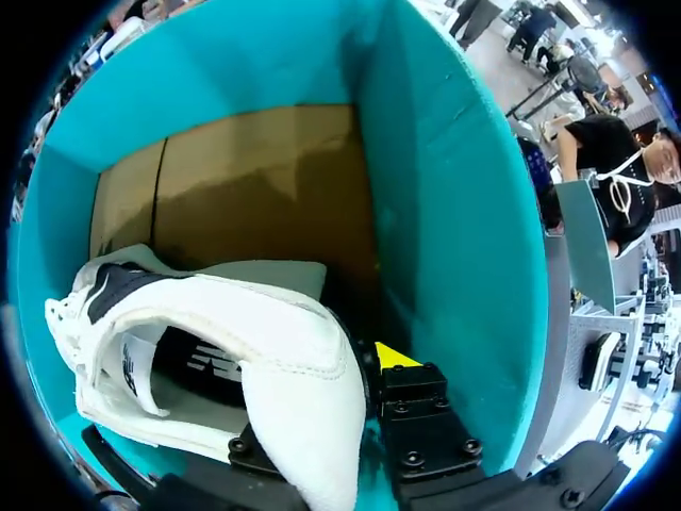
how far away is the point at column 181, row 227 from the camera in this shot
Report lengths in centimetres. No need to be exact. Answer in JSON.

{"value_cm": 15}

Is the point at column 386, row 96 more in the foreground than the point at column 524, row 399? Answer in JSON.

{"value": false}

Is the point at column 309, row 254 or the point at column 469, row 418 the nearer one? Answer in JSON.

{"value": "point at column 469, row 418"}

From this vantage point, how far off is the point at column 214, row 259 (centimetres)? No need to be exact. Answer in JSON.

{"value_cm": 16}

What's the camera depth reading for the point at column 370, row 324 (centimetres)? No need to be exact. Answer in JSON.

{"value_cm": 17}

I'm wondering how far the point at column 370, row 324 is from the point at column 469, row 418. Report lengths in centimetres. No need to be exact. Answer in JSON.

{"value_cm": 11}

